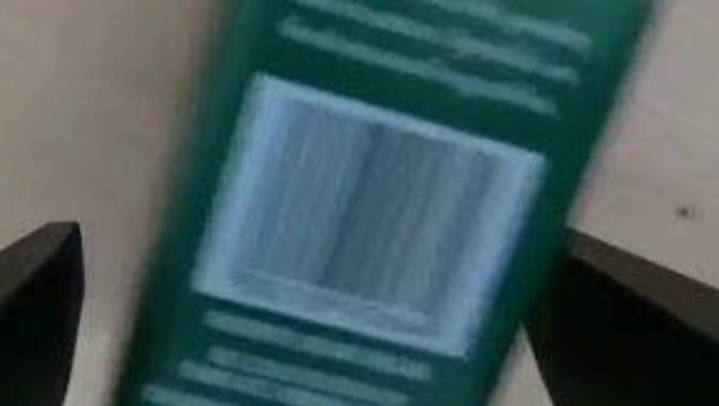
**What's the range from the camera to pixel column 349, row 66?**
~75 mm

**Kindly provide the distance between the spice jar at pixel column 416, row 160 and pixel column 648, row 285.**
~29 mm

**Tell me the distance from the camera to the spice jar at pixel column 416, row 160.**
~80 mm

**Is pixel column 705, row 325 at less than 150 mm from the camera?**
yep

**Need to know the nearer one: pixel column 11, row 33 or pixel column 700, row 148.**
pixel column 11, row 33

**What's the camera depth reading for pixel column 235, row 240?**
~80 mm

**how far is it pixel column 349, row 66 to pixel column 235, row 240**
~20 mm

